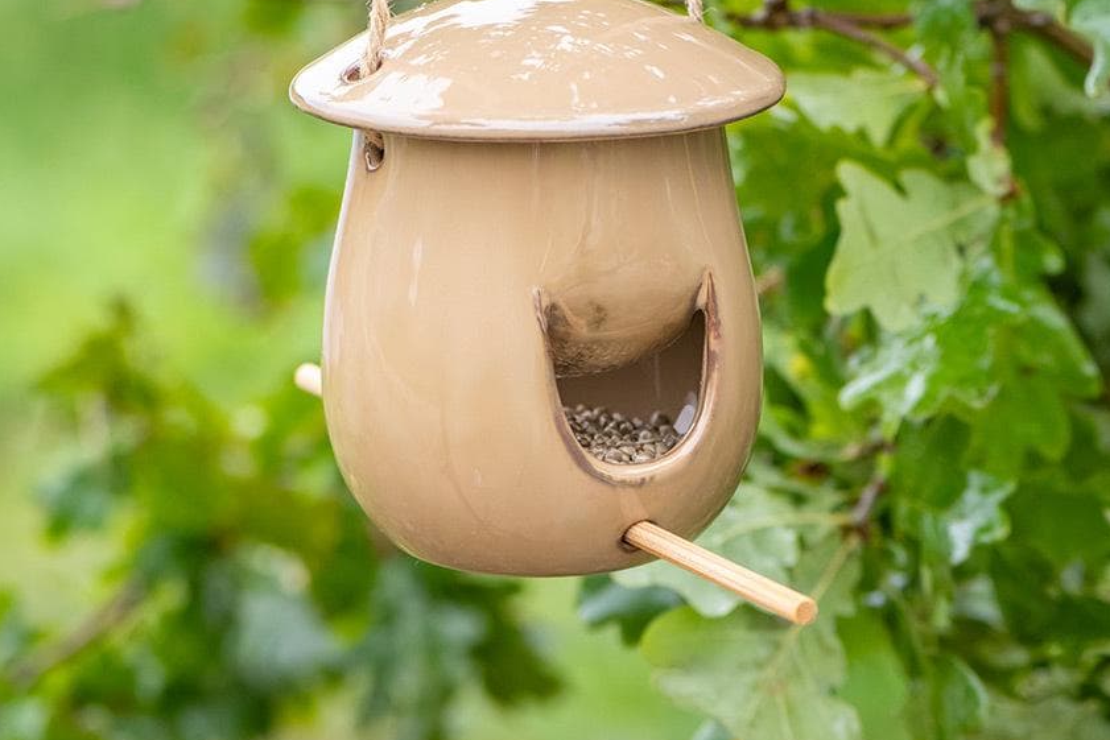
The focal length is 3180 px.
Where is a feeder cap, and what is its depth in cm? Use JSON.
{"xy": [543, 73], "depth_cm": 89.6}
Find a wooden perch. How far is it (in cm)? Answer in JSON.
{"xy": [680, 553], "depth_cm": 90.4}
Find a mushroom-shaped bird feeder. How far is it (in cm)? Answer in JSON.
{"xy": [539, 184], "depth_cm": 92.4}
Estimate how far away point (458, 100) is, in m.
0.89
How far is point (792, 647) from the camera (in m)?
1.09
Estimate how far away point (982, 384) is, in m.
1.04
